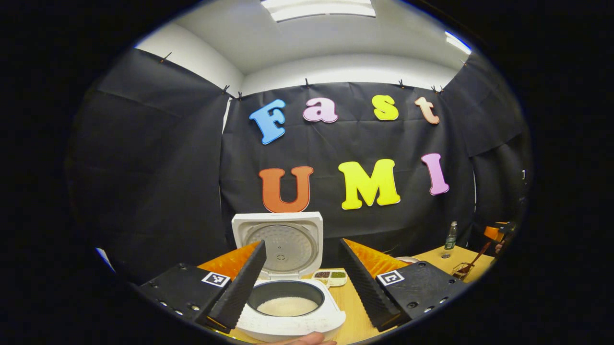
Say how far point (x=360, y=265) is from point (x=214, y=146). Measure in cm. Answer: Roughly 100.4 cm in a straight line.
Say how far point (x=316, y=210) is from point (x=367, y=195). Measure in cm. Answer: Roughly 30.7 cm in a straight line.
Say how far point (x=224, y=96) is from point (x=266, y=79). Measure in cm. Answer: Roughly 96.2 cm in a straight line.
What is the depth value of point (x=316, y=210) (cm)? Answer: 82.9 cm.
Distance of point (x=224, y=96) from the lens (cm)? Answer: Approximately 88.9 cm.
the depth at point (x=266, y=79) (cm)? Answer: The camera is 153.3 cm from point (x=266, y=79).
